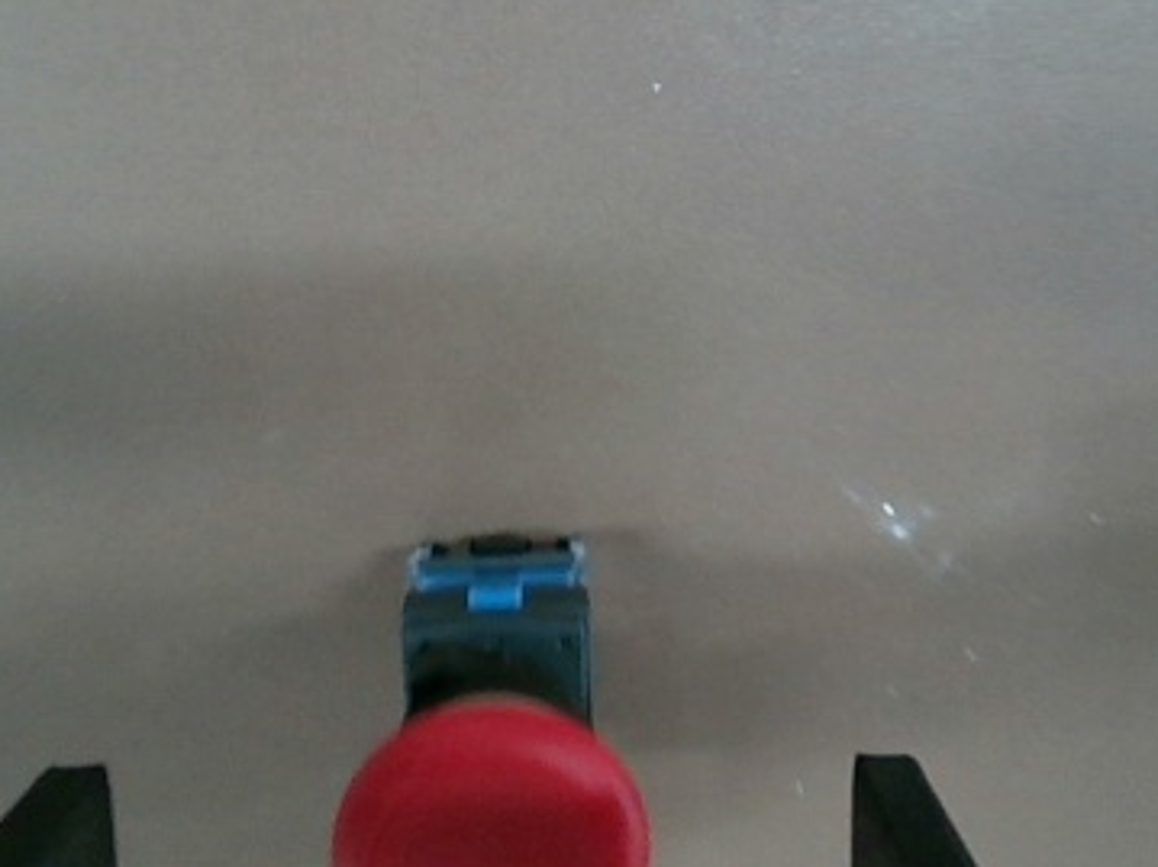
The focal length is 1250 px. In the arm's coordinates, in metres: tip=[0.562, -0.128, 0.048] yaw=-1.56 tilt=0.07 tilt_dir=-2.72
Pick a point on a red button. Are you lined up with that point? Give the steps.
Red button: pixel (488, 846)
Where the gripper would land: (489, 789)
Gap right in the image ≈ 0.000 m
Gap up in the image ≈ 0.000 m
Image right, in the arm's axes = (cos(yaw), sin(yaw)) = (cos(-1.56), sin(-1.56)) = (0.011, -1.000)
Image up, in the arm's axes = (-sin(yaw), cos(yaw)) = (1.000, 0.011)
Move = gap right × image right + gap up × image up = 0.000 × (0.011, -1.000) + 0.000 × (1.000, 0.011) = (0.000, 0.000) m
Goal = tip + move = (0.562, -0.128) + (0.000, 0.000) = (0.562, -0.128) m
Distance to move = √(0.000² + 0.000²) = 0.000 m
Lined up (within 0.02 m)? 0.000 < 0.02, so yes
